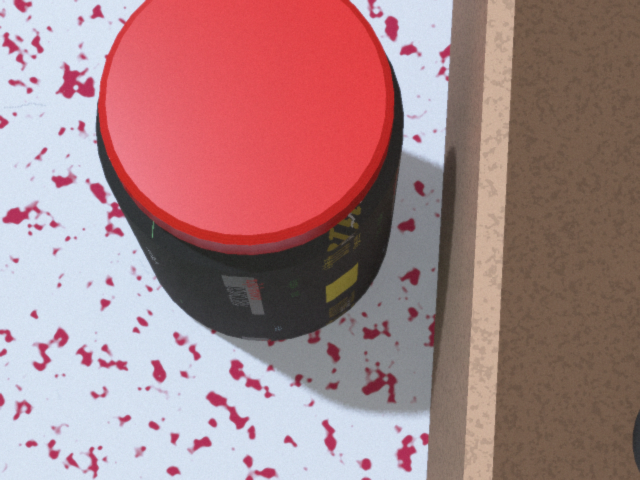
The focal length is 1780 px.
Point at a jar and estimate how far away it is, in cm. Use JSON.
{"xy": [254, 157], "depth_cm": 41.6}
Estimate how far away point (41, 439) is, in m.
0.535
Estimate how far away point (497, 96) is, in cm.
38.0
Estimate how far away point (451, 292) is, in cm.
45.7
